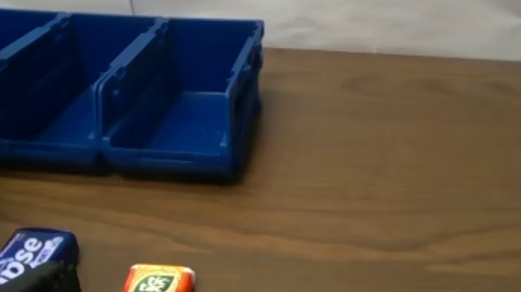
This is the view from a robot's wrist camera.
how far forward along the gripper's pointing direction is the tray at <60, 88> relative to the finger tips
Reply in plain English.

Around 34.7cm forward.

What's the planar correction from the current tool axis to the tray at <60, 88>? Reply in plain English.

Move 24.7cm to the left and 12.5cm down.

